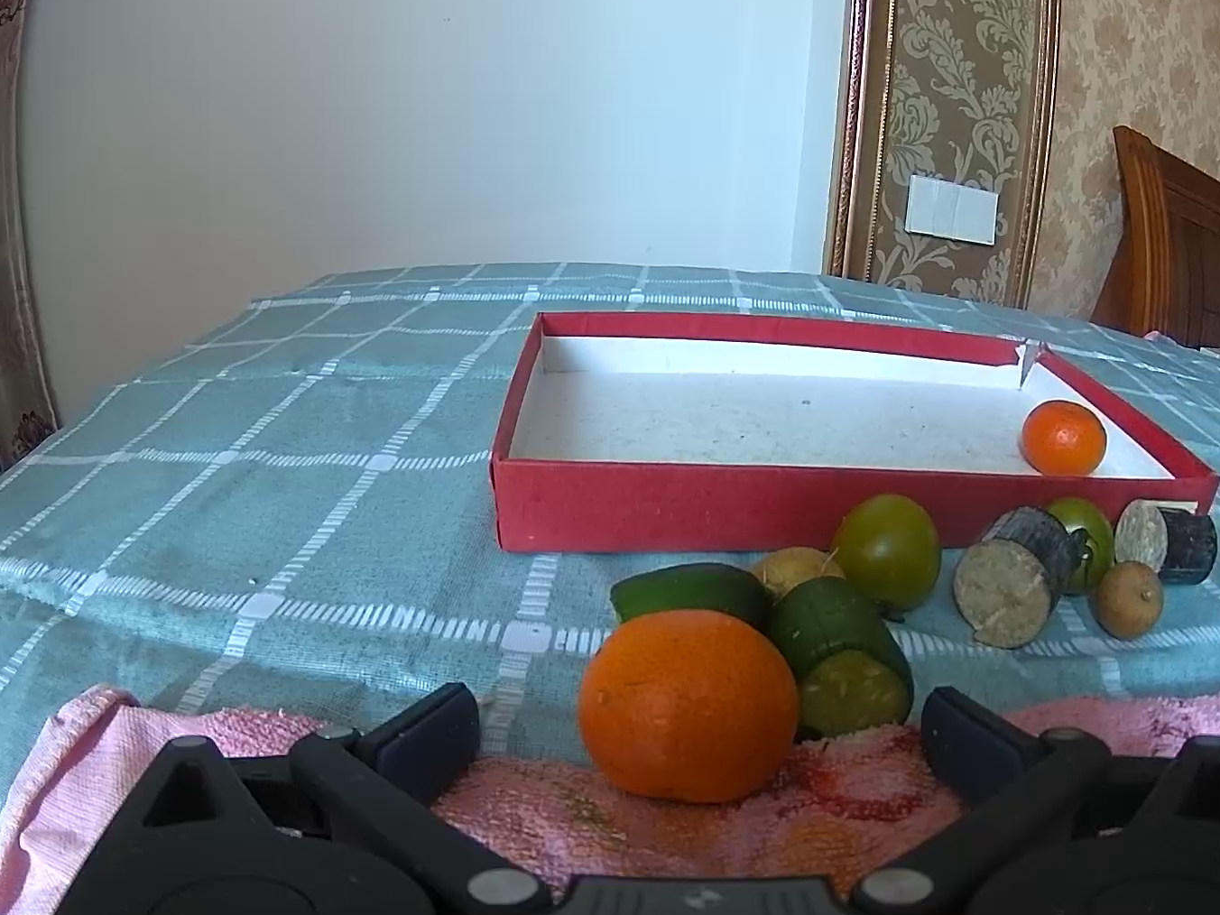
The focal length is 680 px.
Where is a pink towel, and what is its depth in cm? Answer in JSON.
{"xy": [776, 833], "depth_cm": 12.0}
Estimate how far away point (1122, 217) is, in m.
1.046
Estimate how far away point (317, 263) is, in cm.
76.3
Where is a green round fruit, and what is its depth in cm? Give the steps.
Position in the image: (887, 543)
Edges: (846, 516), (934, 583)
Size in pixels = √((934 − 846)² + (583 − 516)²) = 111 px
Actual size ≈ 3.4 cm
Distance = focal length × actual size ÷ size in pixels = 680 × 3.4 ÷ 111 = 20.8 cm
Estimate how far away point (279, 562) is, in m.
0.201
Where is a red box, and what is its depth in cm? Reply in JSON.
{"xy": [641, 433], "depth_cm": 30.2}
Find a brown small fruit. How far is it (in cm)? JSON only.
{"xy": [1127, 596], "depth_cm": 19.1}
